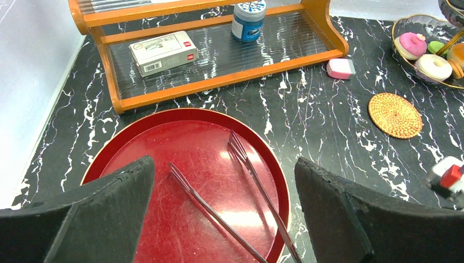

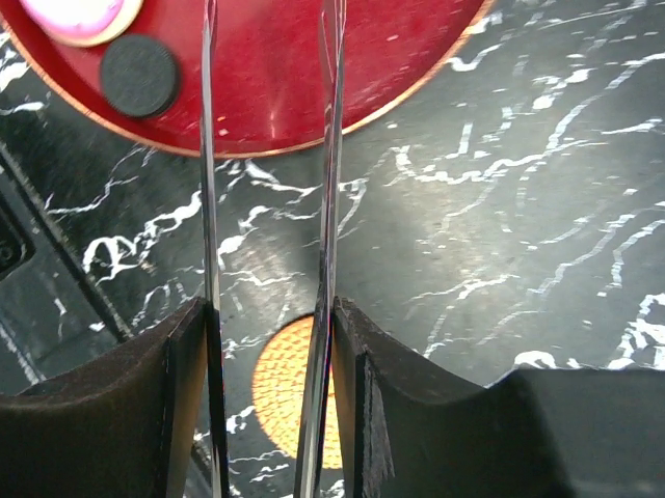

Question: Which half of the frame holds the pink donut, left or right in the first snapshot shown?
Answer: right

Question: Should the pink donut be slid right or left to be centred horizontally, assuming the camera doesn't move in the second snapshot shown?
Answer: right

